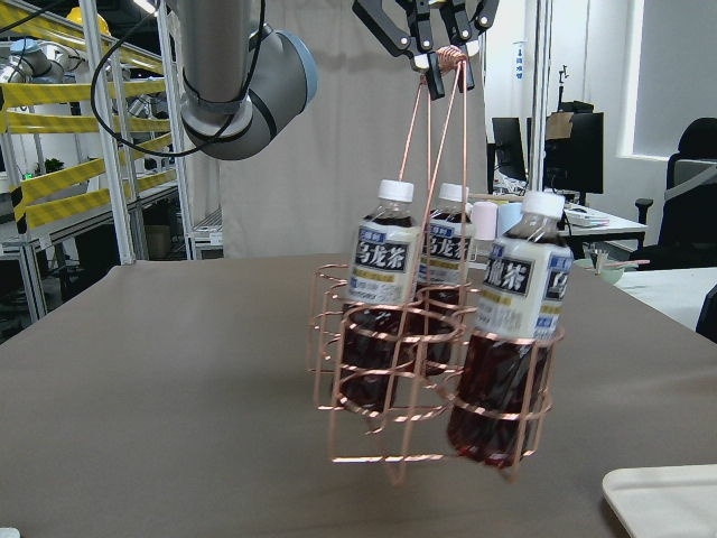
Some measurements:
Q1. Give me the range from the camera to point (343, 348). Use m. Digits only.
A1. 0.438

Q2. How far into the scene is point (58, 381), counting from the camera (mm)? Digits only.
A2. 775

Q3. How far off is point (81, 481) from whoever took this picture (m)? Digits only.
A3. 0.546

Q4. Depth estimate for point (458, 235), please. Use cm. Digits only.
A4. 49.4

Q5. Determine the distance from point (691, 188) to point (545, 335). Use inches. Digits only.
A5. 123.0

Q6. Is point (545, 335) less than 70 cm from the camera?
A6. Yes.

